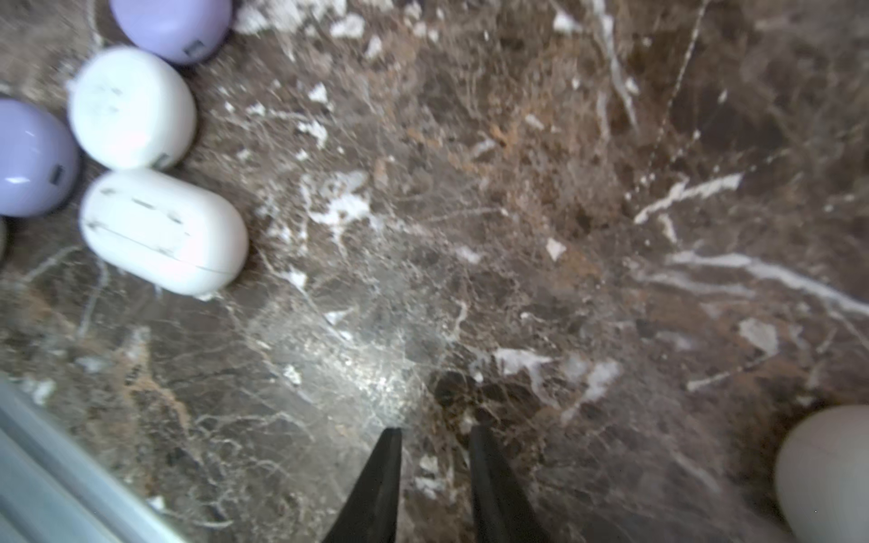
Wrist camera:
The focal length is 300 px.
### how far left or right do the fingers have to go to be in line with the lilac case at 179,29
Say it as you would aloud.
Left: eleven centimetres.

